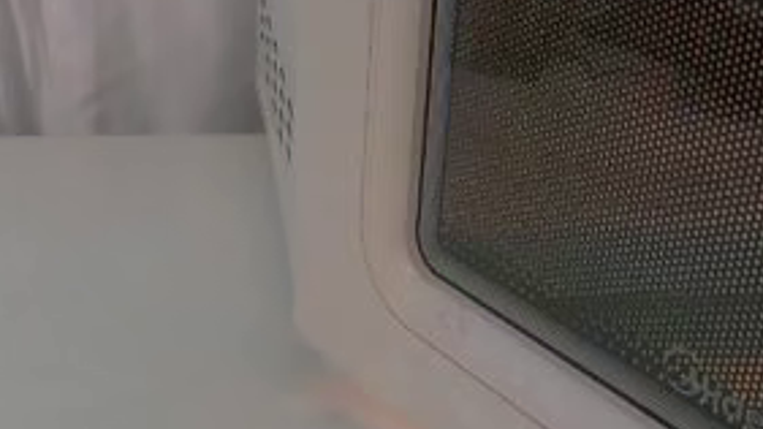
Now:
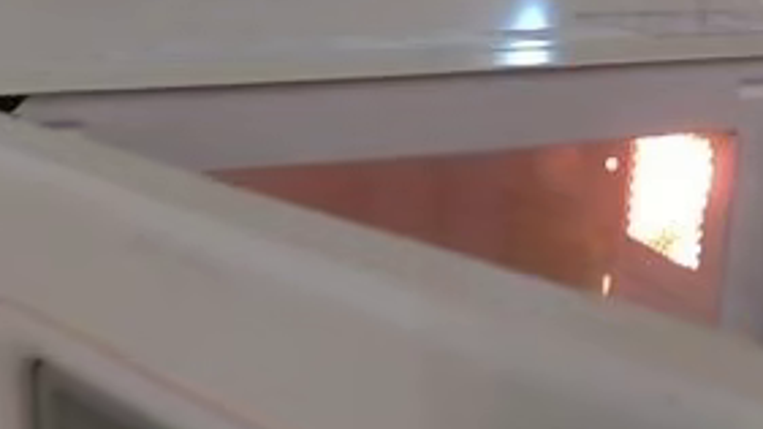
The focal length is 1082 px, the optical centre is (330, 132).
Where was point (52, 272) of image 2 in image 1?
out of view
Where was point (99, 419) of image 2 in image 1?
out of view
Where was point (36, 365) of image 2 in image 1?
out of view
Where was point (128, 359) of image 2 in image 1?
out of view
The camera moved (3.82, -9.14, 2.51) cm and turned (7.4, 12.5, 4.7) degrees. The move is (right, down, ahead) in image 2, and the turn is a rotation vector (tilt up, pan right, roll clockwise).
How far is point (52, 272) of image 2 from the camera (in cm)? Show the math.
Match in image 1: out of view, so can't triangulate
Depth by eye ≈ 24.9 cm
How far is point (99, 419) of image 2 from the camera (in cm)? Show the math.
Match in image 1: out of view, so can't triangulate
Depth by eye ≈ 25.1 cm
